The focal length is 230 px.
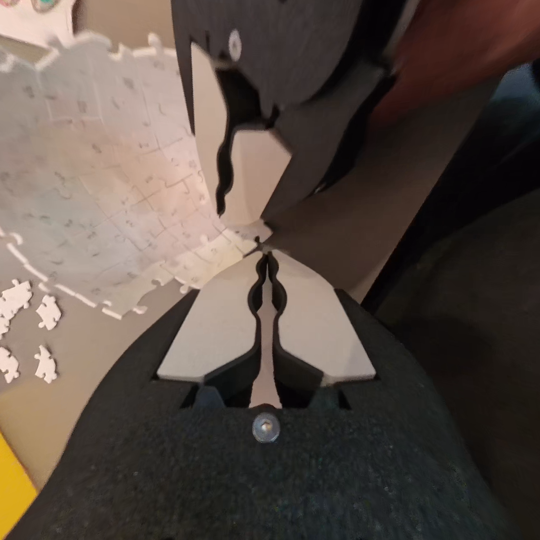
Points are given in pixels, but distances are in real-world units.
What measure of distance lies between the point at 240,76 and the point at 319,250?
102mm

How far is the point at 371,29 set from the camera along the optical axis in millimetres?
51

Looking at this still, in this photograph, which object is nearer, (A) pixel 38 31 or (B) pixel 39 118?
(B) pixel 39 118

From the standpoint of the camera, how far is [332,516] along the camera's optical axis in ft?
0.125

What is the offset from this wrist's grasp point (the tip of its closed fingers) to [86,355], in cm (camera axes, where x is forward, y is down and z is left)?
(9.1, 9.8, 18.8)

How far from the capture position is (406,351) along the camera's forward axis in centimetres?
7.0

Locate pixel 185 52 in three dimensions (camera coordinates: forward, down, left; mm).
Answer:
(93, -89, 35)

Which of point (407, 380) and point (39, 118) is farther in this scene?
point (39, 118)

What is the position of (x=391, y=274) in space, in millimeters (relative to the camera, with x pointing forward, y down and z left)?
(149, 3, -79)

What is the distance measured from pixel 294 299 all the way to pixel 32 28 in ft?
1.103

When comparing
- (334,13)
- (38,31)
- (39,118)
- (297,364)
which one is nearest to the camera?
(334,13)

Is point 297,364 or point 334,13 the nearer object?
point 334,13

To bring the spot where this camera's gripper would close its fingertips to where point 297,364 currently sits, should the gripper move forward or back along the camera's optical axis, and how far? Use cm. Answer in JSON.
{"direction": "back", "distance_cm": 7.7}

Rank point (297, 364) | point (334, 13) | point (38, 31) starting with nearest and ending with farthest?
point (334, 13) < point (297, 364) < point (38, 31)

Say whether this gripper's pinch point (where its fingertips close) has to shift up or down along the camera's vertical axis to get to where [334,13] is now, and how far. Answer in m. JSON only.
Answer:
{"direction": "up", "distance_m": 0.042}

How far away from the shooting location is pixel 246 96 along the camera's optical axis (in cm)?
9.3

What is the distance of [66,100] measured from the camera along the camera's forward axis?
109mm

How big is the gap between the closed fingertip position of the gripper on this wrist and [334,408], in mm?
99

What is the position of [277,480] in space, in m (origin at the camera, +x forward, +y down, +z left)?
(0.042, 0.039, -0.001)

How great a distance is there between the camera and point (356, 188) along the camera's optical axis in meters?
0.145

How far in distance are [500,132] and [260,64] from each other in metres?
0.197

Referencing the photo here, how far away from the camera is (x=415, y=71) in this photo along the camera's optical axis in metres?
0.073

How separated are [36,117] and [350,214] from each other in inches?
6.70

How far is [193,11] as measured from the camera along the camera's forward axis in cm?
7.8

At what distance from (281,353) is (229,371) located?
0.016m

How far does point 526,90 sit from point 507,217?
10.3 centimetres

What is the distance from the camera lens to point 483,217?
144 millimetres
